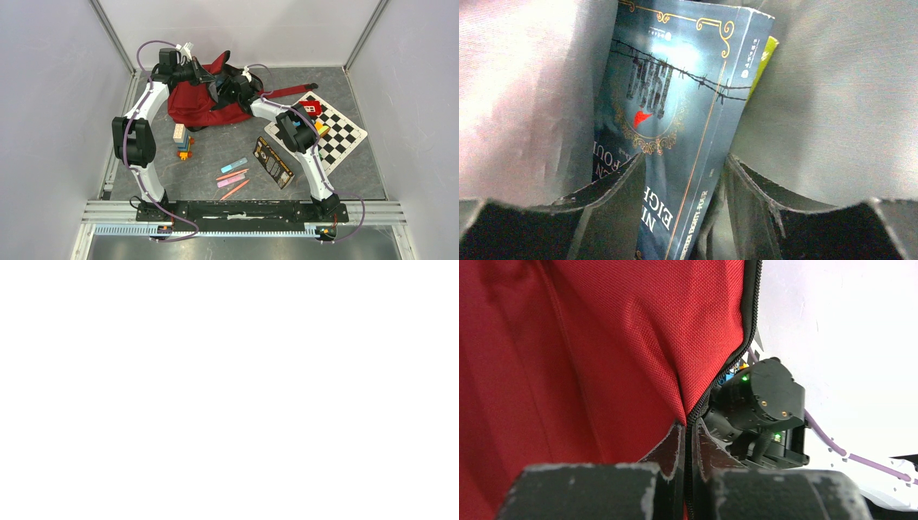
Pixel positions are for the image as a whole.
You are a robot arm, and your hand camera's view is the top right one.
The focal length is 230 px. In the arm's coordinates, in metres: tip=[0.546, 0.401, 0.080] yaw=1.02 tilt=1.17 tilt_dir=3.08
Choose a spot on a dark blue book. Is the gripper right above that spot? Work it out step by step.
Dark blue book: at (675, 102)
Where the gripper would land: (684, 156)
Error right in the image ≈ 0.009 m (measured parallel to the ground, though from here the point appears left of the landing spot)
Error up in the image ≈ 0.033 m
Image right, in the arm's axes = (cos(yaw), sin(yaw)) = (cos(1.02), sin(1.02)) = (0.523, 0.852)
Image up, in the arm's axes = (-sin(yaw), cos(yaw)) = (-0.852, 0.523)
Move = error right × image right + error up × image up = 0.009 × (0.523, 0.852) + 0.033 × (-0.852, 0.523) = (-0.023, 0.025) m
New position = tip + move = (0.546, 0.401) + (-0.023, 0.025) = (0.523, 0.426) m
Length of the move = √((-0.023)² + 0.025²) = 0.034 m
Lined up (within 0.02 m)? 0.034 ≥ 0.02, so no
